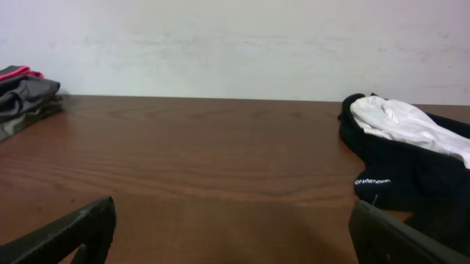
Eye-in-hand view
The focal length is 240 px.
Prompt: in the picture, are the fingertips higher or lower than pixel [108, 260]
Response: In the picture, the fingertips appear higher than pixel [108, 260].

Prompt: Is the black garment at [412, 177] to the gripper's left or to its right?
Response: I'd say right.

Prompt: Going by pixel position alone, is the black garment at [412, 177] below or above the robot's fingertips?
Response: In the image, the black garment at [412, 177] is above the robot's fingertips.

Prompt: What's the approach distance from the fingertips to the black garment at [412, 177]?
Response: 0.200 meters more.

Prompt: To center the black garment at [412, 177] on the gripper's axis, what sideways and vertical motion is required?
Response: Go 0.246 meters to the right and 0.122 meters down.

